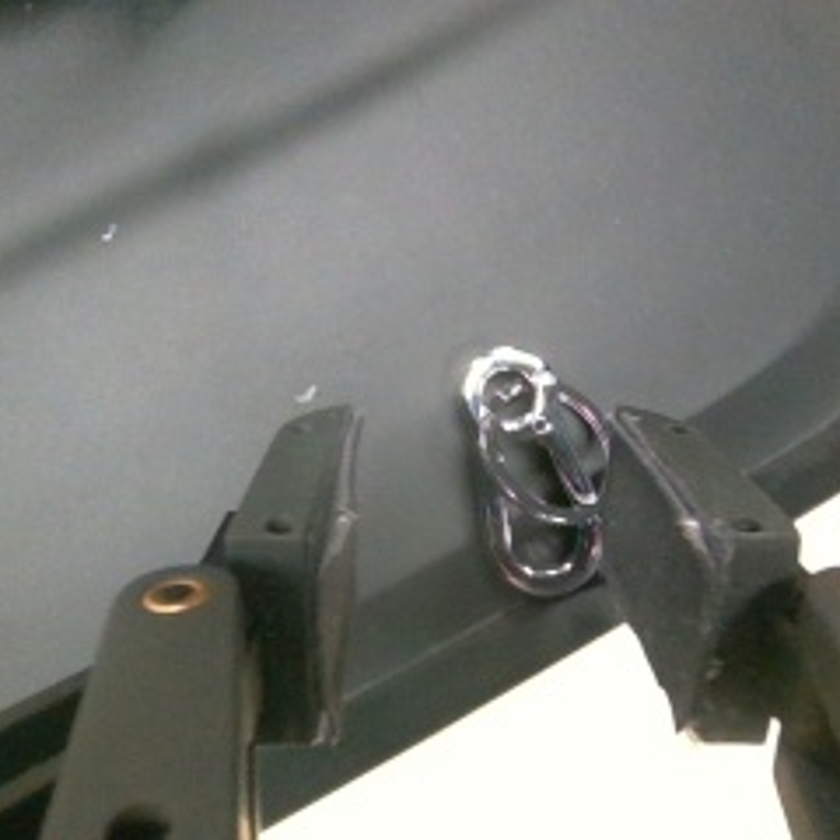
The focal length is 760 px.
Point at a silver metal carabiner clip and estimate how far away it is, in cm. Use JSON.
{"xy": [537, 421], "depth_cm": 15.2}
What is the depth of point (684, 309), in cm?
15.9
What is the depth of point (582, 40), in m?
0.157
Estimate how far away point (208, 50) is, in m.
0.147
